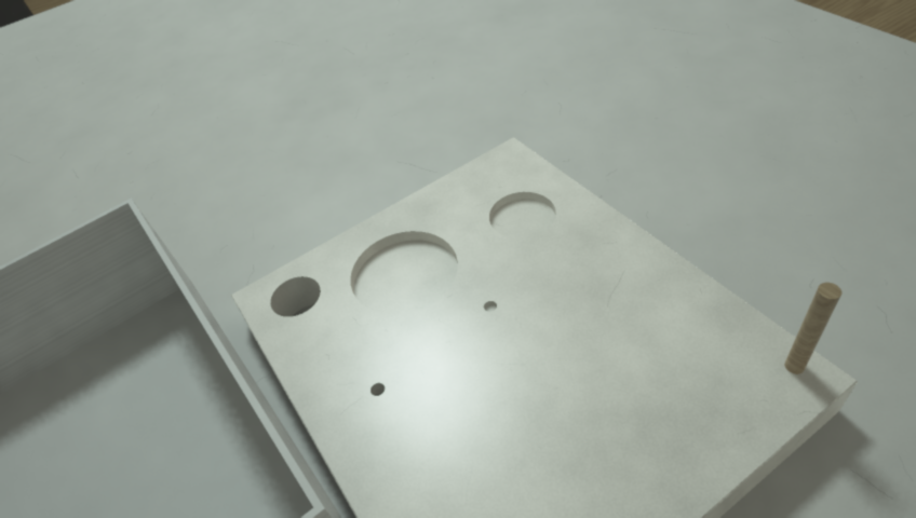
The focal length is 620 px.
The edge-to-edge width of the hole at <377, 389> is 0.7 cm.
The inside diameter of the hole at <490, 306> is 0.6 cm.
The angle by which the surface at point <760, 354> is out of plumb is 90°.
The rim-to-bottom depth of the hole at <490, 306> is 0.3 cm.
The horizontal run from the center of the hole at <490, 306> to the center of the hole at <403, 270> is 5.0 cm.
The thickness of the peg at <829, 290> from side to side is 0.7 cm.
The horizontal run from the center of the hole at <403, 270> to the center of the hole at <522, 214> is 6.8 cm.
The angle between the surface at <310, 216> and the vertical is 90°.
